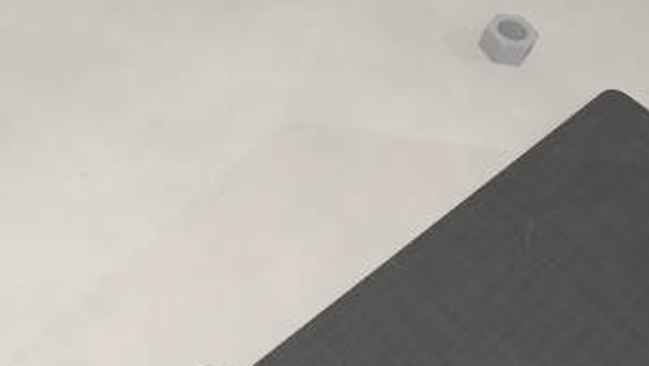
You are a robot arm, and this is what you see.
Between point (646,273) and the nut at pixel (505,48), the nearer to the camera turns out to be point (646,273).
The camera sees point (172,307) at a depth of 23.9 cm.
In camera coordinates, point (600,326) has a depth of 25.9 cm.
The estimated depth of point (0,147) from the camera is 27.1 cm.
A straight line from point (172,307) to the nut at pixel (505,48) would be 21.9 cm long.
As the crow flies, point (575,328) to point (600,326) is 1.1 cm.
The z-distance from the camera to point (528,294) is 26.3 cm.
From where the picture was taken, point (364,168) is about 29.2 cm away.
